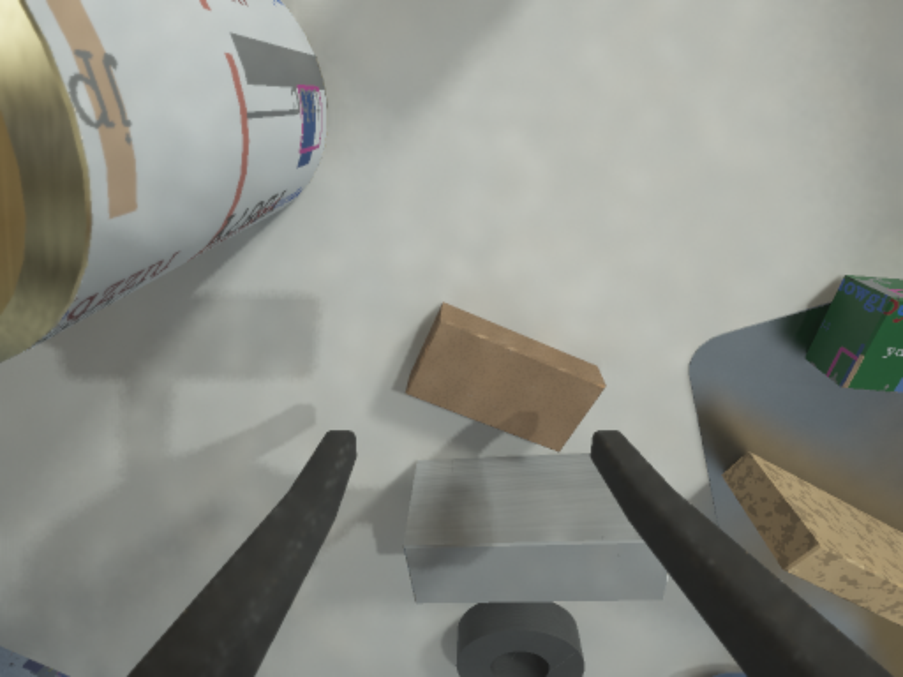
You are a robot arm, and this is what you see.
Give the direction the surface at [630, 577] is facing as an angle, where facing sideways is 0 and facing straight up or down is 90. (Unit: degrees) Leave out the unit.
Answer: 90
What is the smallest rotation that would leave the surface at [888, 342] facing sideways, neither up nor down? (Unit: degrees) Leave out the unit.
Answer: 90
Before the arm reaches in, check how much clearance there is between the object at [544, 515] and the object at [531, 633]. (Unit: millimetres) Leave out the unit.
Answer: 65
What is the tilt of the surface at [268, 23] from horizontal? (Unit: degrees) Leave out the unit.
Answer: 90
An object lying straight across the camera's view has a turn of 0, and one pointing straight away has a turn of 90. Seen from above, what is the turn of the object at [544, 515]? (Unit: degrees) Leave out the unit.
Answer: 6
